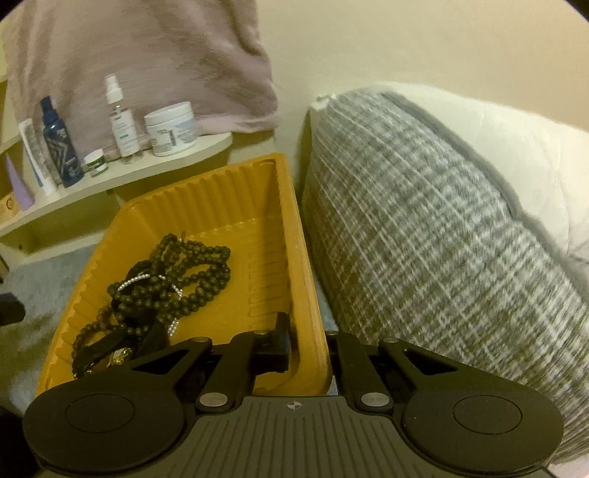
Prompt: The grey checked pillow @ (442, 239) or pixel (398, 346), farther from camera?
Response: grey checked pillow @ (442, 239)

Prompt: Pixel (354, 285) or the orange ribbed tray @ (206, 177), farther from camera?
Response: orange ribbed tray @ (206, 177)

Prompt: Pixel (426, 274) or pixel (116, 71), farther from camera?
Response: pixel (116, 71)

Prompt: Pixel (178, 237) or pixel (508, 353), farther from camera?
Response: pixel (178, 237)

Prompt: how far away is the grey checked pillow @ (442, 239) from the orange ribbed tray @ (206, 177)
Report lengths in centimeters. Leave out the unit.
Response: 24.1

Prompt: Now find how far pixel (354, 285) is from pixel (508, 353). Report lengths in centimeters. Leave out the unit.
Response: 11.5

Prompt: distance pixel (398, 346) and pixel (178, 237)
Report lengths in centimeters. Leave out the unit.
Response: 27.7

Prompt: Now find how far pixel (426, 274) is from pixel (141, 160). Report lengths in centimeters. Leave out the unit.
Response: 34.7

